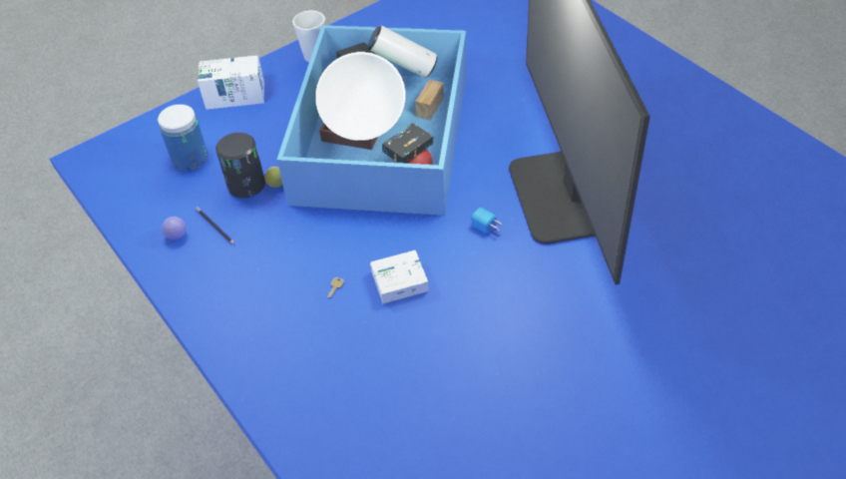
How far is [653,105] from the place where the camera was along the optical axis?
6.113ft

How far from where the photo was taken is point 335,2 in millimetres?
3733

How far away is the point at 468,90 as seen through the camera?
6.310 feet

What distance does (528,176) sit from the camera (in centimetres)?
173.5

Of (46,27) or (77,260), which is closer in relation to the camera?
(77,260)

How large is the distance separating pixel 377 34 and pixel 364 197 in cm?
33.6

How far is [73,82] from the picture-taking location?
11.407 feet

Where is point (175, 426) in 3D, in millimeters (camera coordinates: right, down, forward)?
(-671, 506, 2476)

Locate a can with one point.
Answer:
(240, 165)

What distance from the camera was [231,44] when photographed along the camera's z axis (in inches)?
141.07

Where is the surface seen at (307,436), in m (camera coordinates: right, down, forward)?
(-0.177, 0.303, 1.406)

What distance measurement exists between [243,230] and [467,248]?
41.7 centimetres

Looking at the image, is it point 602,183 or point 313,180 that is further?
point 313,180

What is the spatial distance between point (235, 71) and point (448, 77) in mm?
444

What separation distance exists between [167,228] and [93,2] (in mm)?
2541

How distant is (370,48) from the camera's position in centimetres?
179.7

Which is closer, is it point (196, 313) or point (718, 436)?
point (718, 436)

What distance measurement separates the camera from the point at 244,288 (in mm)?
1603
